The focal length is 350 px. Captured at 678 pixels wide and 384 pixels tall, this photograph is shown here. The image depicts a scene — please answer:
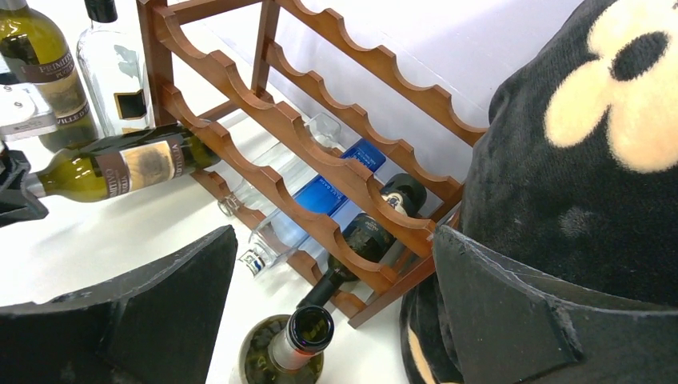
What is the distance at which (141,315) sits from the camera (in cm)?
7.8

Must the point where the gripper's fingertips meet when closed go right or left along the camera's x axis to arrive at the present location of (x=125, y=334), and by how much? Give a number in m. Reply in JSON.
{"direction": "left", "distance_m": 0.043}

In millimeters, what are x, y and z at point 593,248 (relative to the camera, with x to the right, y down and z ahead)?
(130, 28, 174)

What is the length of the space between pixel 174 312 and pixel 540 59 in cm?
28.1

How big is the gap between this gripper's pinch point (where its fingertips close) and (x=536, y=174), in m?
0.14

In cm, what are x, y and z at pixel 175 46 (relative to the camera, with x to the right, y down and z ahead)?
(-18.5, -16.8, 39.3)

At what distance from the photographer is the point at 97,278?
0.45m

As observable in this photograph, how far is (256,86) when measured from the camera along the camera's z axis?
65.7 cm

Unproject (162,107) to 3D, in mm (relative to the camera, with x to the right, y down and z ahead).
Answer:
(-245, -120, 482)

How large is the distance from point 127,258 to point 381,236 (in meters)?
0.36

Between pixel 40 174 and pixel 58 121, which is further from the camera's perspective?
pixel 58 121

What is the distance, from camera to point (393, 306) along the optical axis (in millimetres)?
550

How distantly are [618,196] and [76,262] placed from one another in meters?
0.56

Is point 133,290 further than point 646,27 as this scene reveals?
No

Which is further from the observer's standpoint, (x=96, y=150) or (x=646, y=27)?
(x=96, y=150)

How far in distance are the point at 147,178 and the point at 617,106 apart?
47.2 centimetres

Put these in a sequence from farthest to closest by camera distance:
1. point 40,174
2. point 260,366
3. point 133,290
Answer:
point 40,174 > point 260,366 > point 133,290

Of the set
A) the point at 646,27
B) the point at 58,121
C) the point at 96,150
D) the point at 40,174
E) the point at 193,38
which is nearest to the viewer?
the point at 646,27

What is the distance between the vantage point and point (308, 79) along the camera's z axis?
1.893 ft

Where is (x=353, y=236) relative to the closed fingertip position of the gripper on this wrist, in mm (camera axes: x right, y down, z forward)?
(26, 47, 369)

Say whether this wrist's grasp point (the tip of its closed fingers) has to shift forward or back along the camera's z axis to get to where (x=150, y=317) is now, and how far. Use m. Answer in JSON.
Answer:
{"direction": "back", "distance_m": 0.068}

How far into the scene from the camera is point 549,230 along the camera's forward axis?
198 mm

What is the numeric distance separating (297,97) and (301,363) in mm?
588

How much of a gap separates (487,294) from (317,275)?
43.5cm

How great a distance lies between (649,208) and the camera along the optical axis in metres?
0.15

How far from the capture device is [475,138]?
0.47 meters

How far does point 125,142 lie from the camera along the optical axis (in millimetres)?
445
